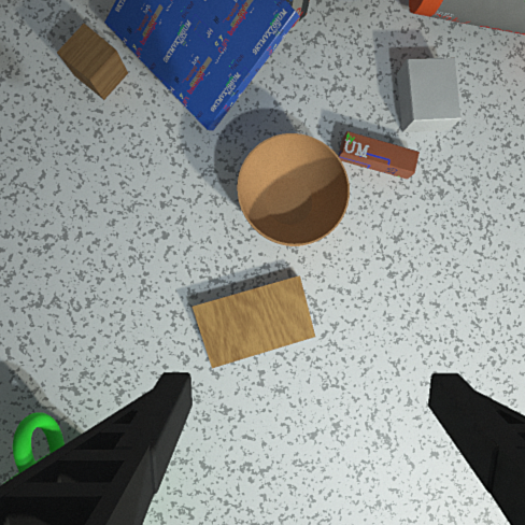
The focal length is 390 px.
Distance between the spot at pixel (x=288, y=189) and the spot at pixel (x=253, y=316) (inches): 4 in
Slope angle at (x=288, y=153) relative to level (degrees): 56°
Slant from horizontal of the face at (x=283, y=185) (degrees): 0°
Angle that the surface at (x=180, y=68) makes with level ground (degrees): 30°
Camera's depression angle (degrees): 84°
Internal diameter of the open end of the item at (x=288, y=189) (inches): 3 in
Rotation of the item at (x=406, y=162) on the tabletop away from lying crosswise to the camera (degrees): 14°
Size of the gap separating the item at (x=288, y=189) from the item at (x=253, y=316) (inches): 1 in
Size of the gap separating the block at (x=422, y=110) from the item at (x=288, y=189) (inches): 3 in
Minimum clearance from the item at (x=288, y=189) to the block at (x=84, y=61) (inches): 5 in
